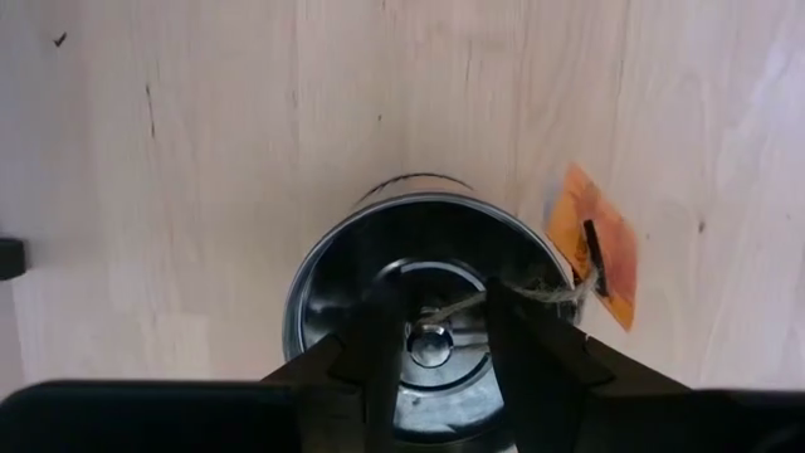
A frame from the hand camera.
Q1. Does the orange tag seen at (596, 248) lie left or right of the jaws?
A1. right

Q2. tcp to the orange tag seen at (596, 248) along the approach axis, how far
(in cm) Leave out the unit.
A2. 6.7

